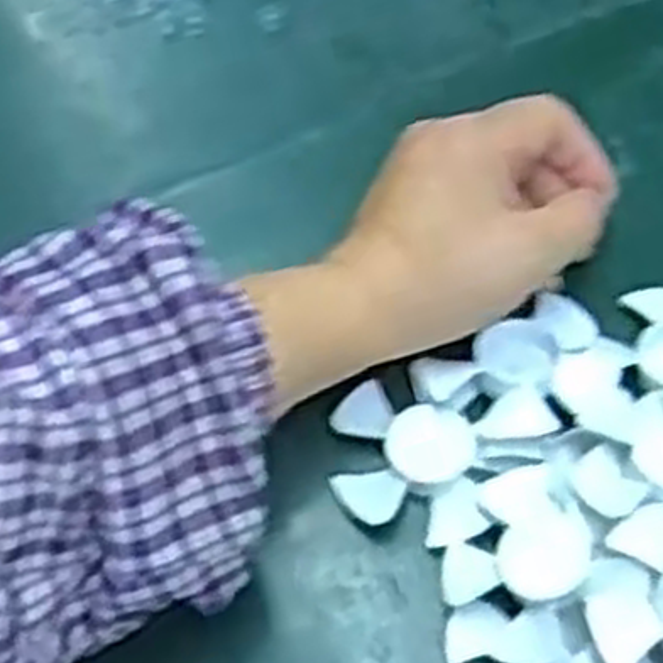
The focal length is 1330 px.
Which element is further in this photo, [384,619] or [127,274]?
[384,619]

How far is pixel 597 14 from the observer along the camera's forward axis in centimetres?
59.0

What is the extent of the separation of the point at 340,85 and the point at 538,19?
0.095m

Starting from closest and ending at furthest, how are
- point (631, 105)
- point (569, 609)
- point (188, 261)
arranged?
1. point (188, 261)
2. point (569, 609)
3. point (631, 105)

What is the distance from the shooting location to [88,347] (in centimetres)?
37.9

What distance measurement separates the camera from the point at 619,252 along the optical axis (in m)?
0.528

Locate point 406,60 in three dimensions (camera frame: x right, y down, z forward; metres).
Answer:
(0.033, -0.117, 0.580)

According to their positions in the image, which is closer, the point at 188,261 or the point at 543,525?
the point at 188,261

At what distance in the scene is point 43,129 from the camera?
1.902 feet

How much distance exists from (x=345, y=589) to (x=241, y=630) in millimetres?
39

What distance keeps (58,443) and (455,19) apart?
31.1 cm

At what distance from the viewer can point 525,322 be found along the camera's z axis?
0.502 meters

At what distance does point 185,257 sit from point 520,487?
153 mm

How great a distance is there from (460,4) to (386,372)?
0.632 feet

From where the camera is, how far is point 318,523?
0.478 metres

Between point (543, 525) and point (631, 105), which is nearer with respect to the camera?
point (543, 525)

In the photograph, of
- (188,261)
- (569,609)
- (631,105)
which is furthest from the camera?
(631,105)

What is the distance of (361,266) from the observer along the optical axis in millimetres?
464

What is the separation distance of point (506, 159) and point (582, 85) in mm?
111

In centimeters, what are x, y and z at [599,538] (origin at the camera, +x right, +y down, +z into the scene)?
(8.9, 6.9, 43.9)

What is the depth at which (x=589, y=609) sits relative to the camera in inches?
17.09

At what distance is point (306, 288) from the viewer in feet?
1.509

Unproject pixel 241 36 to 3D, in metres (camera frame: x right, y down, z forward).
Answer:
(-0.039, -0.129, 0.593)
